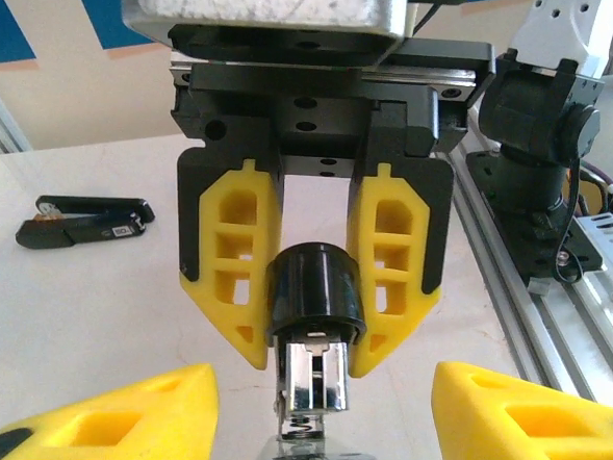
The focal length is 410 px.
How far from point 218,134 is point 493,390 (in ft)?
0.313

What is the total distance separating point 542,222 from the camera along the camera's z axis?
1.228 ft

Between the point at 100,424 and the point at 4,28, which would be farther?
the point at 4,28

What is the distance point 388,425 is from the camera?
275mm

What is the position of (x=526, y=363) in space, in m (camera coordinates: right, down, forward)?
(0.162, 0.098, 0.294)

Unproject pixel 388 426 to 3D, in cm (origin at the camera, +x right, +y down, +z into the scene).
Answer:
(5.6, 13.3, 27.4)

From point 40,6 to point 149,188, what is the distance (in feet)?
1.085

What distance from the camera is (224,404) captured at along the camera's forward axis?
0.304m

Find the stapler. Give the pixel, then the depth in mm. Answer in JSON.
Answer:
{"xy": [314, 295], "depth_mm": 99}

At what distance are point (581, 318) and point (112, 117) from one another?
2.395 ft

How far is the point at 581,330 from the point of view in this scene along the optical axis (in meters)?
0.306

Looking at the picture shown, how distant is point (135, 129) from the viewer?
28.53 inches

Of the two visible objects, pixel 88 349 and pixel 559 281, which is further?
pixel 88 349

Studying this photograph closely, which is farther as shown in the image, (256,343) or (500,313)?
(500,313)

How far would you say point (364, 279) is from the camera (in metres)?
0.117

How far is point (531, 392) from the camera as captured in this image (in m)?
0.072

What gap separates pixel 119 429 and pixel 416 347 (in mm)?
276

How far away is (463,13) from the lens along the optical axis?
0.583m
